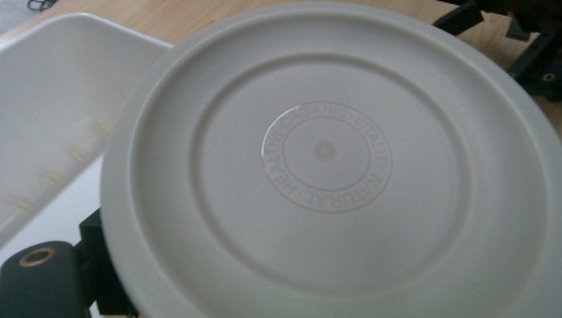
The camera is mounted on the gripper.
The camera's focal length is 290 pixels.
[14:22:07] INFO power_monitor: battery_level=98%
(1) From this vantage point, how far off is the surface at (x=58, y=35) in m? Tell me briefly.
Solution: Roughly 0.187 meters from the viewpoint.
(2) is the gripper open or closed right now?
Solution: it's open wide
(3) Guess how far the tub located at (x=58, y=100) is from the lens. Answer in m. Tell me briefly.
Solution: About 0.203 meters.
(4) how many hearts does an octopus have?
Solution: an octopus has three hearts.
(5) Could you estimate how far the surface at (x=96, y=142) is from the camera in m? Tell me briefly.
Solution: Roughly 0.233 meters.
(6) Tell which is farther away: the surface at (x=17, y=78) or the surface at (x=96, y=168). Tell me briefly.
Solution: The surface at (x=96, y=168) sits farther back.
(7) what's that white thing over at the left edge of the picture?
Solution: it looks like a white plastic tub or tray.
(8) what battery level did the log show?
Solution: the log showed a battery level of 98%.
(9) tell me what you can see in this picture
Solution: a pale round plate with a ring of raised lettering fills most of the view, with a white tub to the left, dark gripper parts at the edges and a wood-look surface behind.
